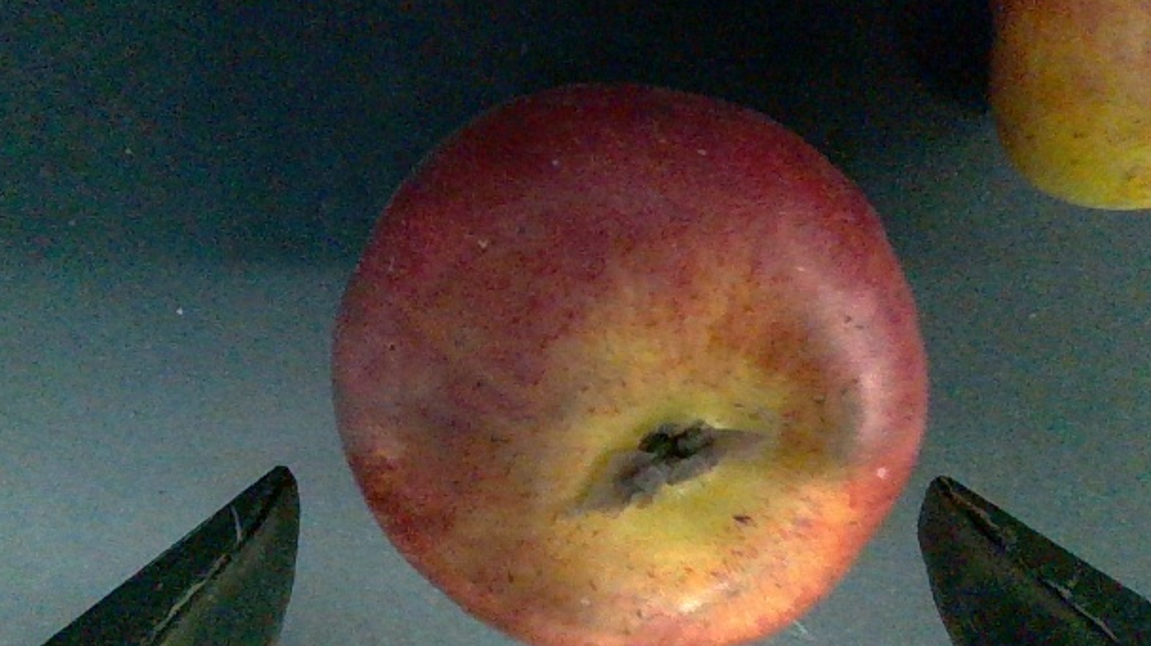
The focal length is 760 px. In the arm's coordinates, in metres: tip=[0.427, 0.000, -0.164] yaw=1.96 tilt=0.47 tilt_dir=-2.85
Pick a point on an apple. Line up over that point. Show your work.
Apple: pixel (632, 372)
Spot straight below the gripper: (605, 500)
Error right in the image: about -0.001 m
Error up in the image: about 0.020 m
Image right, in the arm's axes = (cos(yaw), sin(yaw)) = (cos(1.96), sin(1.96)) = (-0.379, 0.925)
Image up, in the arm's axes = (-sin(yaw), cos(yaw)) = (-0.925, -0.379)
Move = error right * image right + error up * image up = -0.001 * (-0.379, 0.925) + 0.020 * (-0.925, -0.379) = (-0.018, -0.009) m
New position = tip + move = (0.427, 0.000) + (-0.018, -0.009) = (0.409, -0.009) m
Length of the move = sqrt((-0.018)^2 + (-0.009)^2) = 0.02012 m
Lined up already (within 0.02 m)? 0.02012 >= 0.02, so no
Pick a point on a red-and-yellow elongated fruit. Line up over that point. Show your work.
Red-and-yellow elongated fruit: pixel (1074, 38)
Spot straight below the gripper: (605, 500)
Error right in the image: about 0.063 m
Error up in the image: about 0.064 m
Image right, in the arm's axes = (cos(yaw), sin(yaw)) = (cos(1.96), sin(1.96)) = (-0.379, 0.925)
Image up, in the arm's axes = (-sin(yaw), cos(yaw)) = (-0.925, -0.379)
Move = error right * image right + error up * image up = 0.063 * (-0.379, 0.925) + 0.064 * (-0.925, -0.379) = (-0.083, 0.034) m
New position = tip + move = (0.427, 0.000) + (-0.083, 0.034) = (0.344, 0.034) m
Length of the move = sqrt((-0.083)^2 + 0.034^2) = 0.090 m
Lined up already (within 0.02 m)? 0.090 >= 0.02, so no
